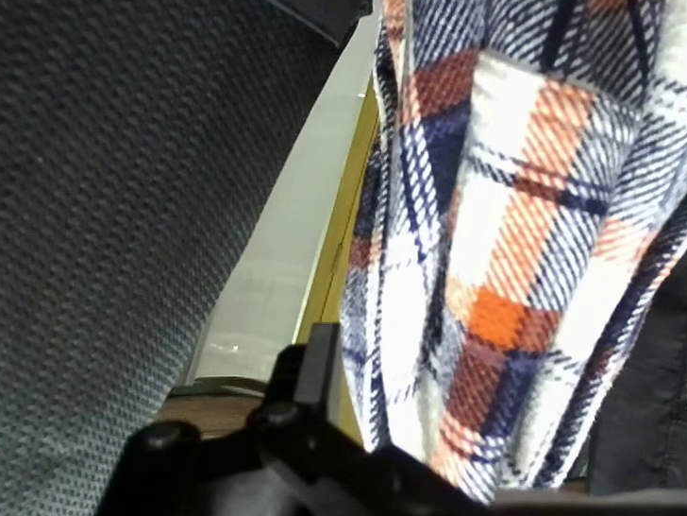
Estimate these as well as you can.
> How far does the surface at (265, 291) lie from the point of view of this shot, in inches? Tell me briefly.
Maybe 98.3in.
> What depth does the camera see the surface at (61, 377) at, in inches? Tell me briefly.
Maybe 6.2in.
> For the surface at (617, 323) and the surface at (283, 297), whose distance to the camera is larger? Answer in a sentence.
The surface at (283, 297) sits farther back.
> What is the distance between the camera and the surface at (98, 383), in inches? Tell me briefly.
6.4in, roughly.
